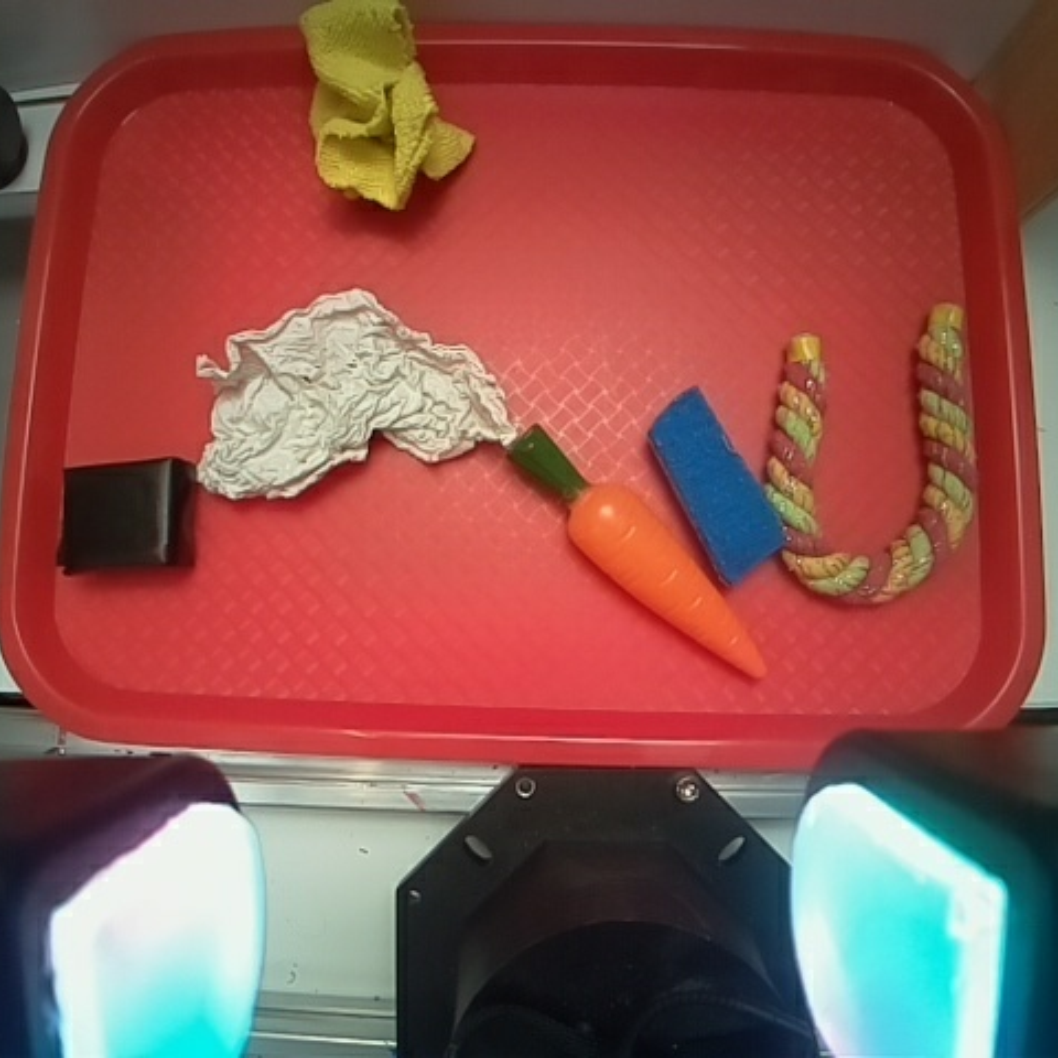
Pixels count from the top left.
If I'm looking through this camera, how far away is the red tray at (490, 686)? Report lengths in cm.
29 centimeters
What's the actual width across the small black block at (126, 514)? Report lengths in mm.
54 millimeters
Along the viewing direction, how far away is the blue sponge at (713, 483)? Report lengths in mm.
284 millimeters
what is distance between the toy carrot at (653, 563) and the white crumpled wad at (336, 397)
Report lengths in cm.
14 centimeters
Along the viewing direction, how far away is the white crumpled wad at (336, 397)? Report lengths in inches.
11 inches
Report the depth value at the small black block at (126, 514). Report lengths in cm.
29 centimeters
